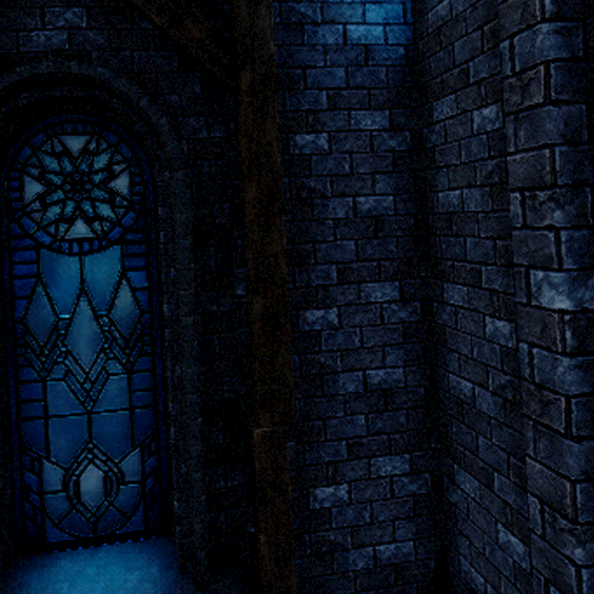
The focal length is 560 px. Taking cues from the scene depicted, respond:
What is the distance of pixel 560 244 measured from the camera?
3.40 meters

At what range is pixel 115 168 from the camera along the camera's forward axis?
4641 millimetres

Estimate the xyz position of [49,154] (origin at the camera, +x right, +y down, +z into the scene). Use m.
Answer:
(-2.14, -1.23, 4.48)

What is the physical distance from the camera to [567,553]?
374 centimetres

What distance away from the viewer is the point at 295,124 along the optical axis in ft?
15.1

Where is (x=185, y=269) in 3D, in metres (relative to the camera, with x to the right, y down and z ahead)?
(-0.87, -0.23, 4.25)

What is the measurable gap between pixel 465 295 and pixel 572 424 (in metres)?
1.26

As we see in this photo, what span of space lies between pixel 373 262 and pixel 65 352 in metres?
2.78

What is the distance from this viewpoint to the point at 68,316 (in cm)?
472

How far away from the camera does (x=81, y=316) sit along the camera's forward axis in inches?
187

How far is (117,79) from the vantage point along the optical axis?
3.92 m

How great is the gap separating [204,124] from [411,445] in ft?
10.8

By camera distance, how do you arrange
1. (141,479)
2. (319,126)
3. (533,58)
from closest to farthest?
(533,58) < (319,126) < (141,479)

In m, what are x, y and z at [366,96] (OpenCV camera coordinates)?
(0.60, -1.76, 4.73)

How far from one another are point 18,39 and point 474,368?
4380mm

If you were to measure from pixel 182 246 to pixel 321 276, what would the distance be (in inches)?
49.8

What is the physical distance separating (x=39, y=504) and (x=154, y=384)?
4.48 feet

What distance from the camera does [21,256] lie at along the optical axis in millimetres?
4544

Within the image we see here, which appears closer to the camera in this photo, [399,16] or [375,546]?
[399,16]

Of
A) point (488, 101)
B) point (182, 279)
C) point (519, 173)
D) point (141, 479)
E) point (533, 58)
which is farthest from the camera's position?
point (141, 479)

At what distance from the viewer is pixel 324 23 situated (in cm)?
455

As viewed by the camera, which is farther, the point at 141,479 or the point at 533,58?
the point at 141,479

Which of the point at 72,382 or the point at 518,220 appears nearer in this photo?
the point at 518,220
